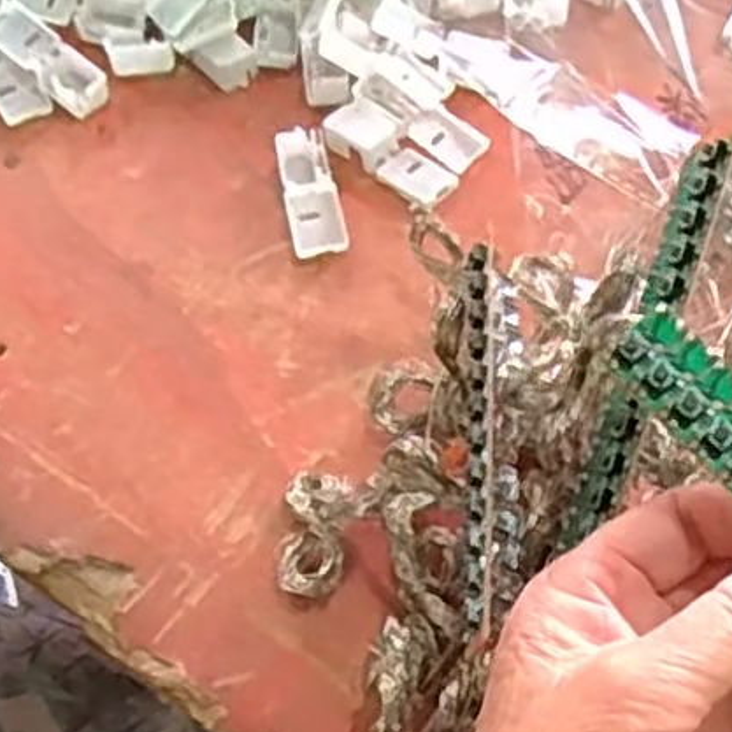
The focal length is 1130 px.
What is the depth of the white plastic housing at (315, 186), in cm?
42.3
